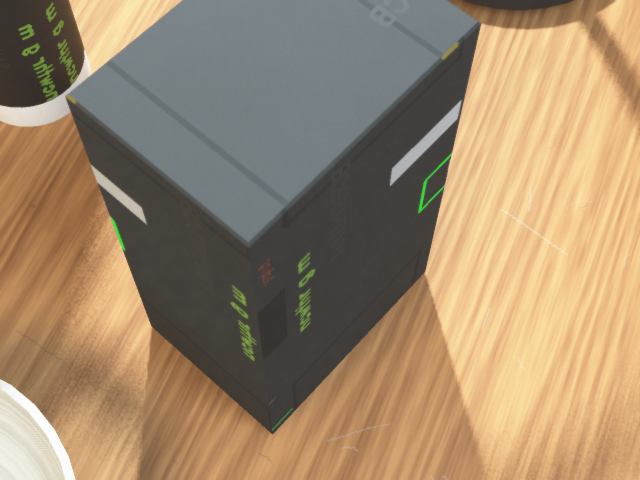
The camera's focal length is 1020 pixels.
[INFO] point 140,271 depth value (centimetres): 35.6
[INFO] measured depth of the box seen at 277,176 (centimetres): 25.9
[INFO] point 156,317/point 257,200 farther from lens: point 156,317
[INFO] point 131,246 distance to camera (centimetres): 33.9
[INFO] range to point 247,0 (centimetres): 28.5
